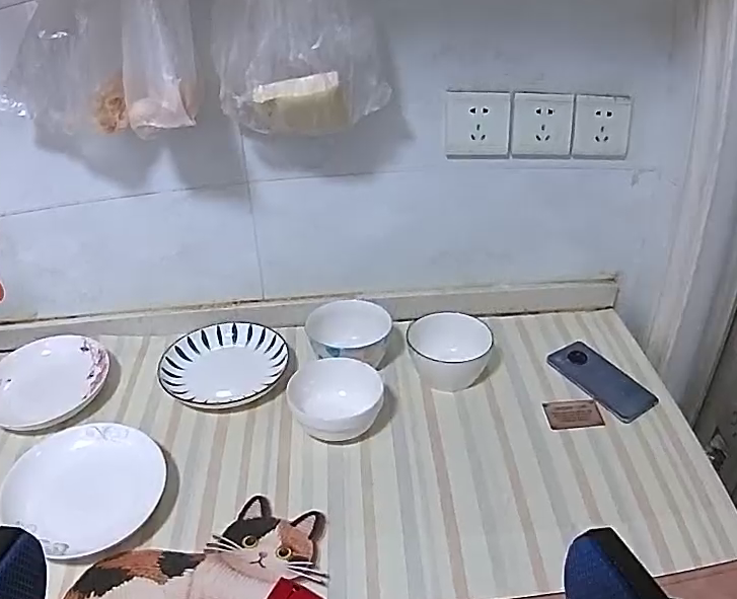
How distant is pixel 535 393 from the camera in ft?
2.655

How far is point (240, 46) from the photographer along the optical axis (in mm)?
675

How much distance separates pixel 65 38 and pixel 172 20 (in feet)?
0.417

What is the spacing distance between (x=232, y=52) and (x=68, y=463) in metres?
0.534

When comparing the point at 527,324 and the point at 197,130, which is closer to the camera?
the point at 197,130

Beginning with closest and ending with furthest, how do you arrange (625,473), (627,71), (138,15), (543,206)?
(138,15), (625,473), (627,71), (543,206)

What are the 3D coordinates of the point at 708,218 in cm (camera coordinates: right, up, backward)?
(45.3, 11.5, -74.9)

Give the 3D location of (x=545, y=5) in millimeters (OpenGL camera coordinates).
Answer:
(233, 380, -728)

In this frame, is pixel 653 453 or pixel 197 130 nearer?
pixel 653 453

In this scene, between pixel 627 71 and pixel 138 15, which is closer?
pixel 138 15

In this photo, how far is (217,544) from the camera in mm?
614

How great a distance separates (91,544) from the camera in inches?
23.57

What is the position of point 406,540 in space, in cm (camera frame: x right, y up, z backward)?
(4.2, -24.9, -62.1)

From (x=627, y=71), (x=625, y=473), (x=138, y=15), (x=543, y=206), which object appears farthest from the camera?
(x=543, y=206)

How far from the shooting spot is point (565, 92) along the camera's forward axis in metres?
0.794

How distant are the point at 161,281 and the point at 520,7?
635 mm

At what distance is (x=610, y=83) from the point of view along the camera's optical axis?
31.14 inches

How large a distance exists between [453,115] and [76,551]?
703mm

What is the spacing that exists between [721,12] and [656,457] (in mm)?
561

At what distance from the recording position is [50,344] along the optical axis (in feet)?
2.973

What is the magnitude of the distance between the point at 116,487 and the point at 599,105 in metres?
0.798

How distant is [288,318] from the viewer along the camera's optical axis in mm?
941

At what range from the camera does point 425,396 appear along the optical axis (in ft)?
2.665
